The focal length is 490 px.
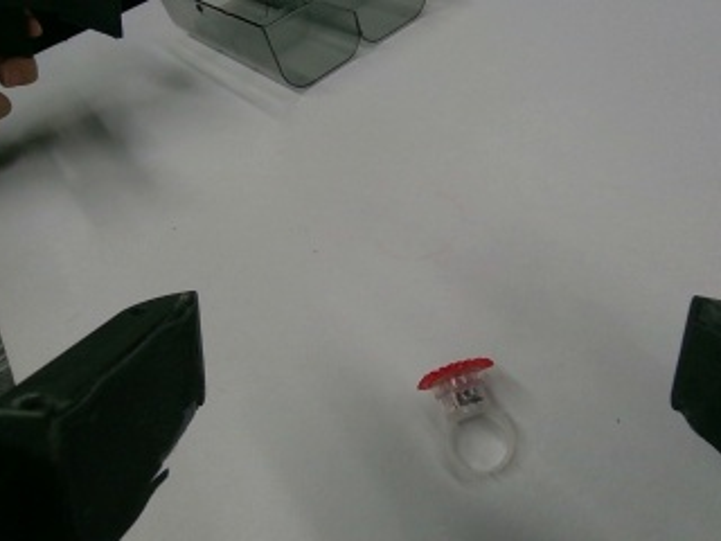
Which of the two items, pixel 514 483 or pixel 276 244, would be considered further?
pixel 276 244

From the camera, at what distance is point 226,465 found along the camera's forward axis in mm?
165

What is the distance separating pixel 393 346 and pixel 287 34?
0.204m

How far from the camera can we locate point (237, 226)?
24.3 cm

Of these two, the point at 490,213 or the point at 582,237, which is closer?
the point at 582,237

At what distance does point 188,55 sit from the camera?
0.395 meters

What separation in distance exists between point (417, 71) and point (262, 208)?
0.415ft

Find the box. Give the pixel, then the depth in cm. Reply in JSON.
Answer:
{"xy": [294, 28], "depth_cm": 28.6}

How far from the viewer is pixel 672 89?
216 millimetres

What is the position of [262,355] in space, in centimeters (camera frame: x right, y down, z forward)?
(-3.7, 3.2, 19.0)

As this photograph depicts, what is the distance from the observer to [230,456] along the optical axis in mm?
167

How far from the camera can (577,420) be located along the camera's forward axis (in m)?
0.141

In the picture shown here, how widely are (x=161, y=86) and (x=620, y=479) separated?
37.8cm

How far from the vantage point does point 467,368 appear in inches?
5.68

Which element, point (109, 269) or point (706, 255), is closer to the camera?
point (706, 255)

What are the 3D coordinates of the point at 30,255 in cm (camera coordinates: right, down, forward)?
(-18.0, -0.8, 27.6)

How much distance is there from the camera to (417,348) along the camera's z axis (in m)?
0.172

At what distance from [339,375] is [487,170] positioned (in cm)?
11.3
